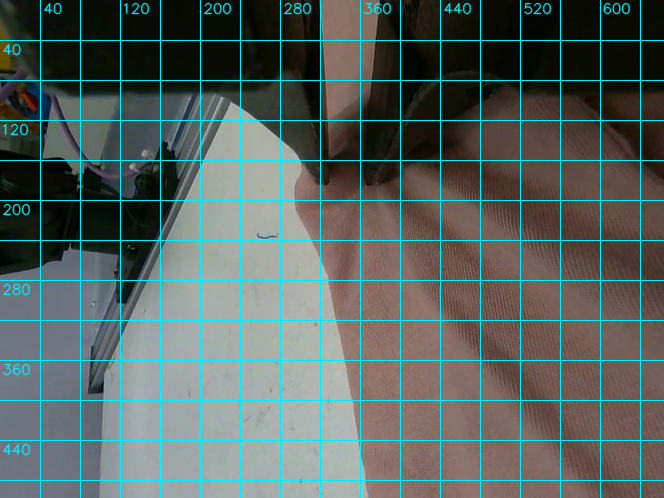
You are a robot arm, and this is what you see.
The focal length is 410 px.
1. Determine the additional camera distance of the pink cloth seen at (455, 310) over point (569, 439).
2.4 cm.
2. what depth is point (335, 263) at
15.0 cm.
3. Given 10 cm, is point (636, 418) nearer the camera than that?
Yes.
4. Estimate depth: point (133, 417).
38.8 cm.
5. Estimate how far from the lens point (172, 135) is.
40.1 cm.
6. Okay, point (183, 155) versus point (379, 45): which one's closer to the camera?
Point (379, 45).
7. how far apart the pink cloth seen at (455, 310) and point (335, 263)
5.5 cm.
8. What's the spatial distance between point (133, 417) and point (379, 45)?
41.1 cm.
